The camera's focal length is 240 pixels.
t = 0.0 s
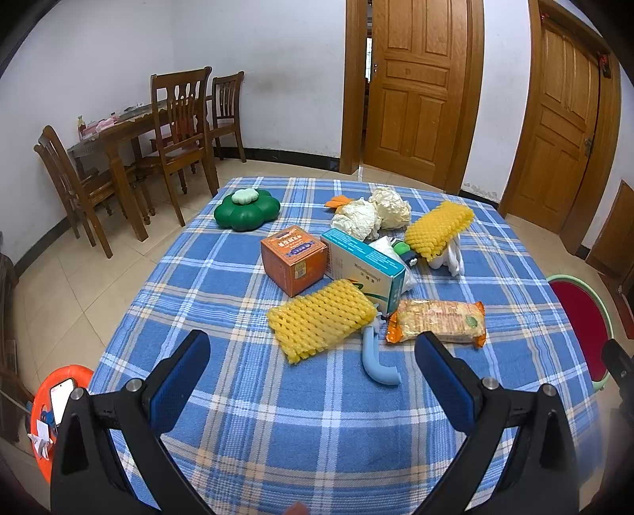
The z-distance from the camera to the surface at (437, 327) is 19 cm.
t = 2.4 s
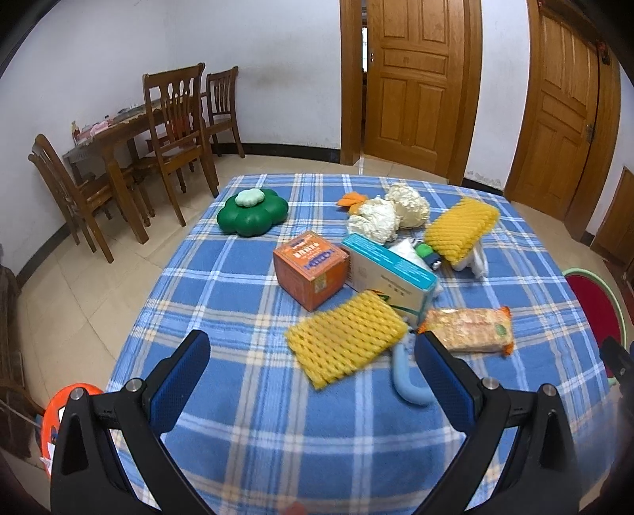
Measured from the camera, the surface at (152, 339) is 19 cm away.
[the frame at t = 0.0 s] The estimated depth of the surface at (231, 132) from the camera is 189 cm.
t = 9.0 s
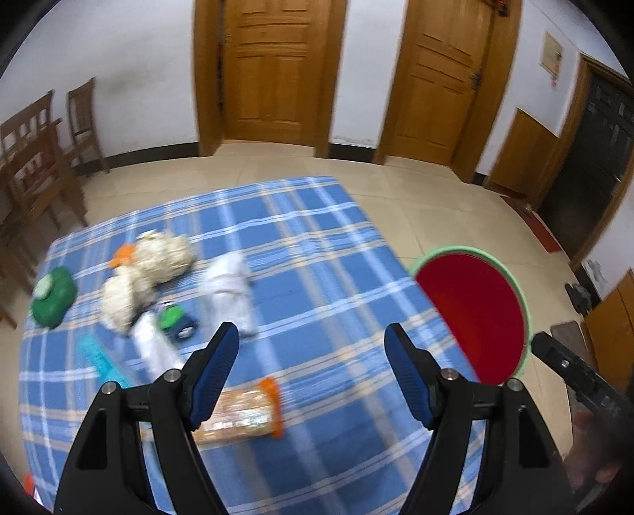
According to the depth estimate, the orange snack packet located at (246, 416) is 15 cm from the camera.
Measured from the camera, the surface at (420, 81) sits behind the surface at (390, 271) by 109 cm.
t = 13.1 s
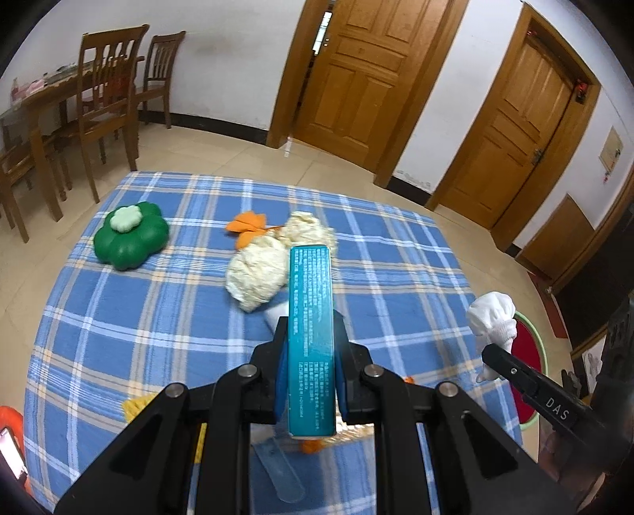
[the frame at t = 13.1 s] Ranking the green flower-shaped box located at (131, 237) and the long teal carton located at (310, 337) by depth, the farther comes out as the green flower-shaped box.
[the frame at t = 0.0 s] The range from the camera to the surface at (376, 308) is 21 cm.
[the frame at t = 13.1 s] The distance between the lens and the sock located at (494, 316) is 17 cm.
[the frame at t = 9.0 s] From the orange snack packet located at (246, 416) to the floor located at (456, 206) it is 178 cm.
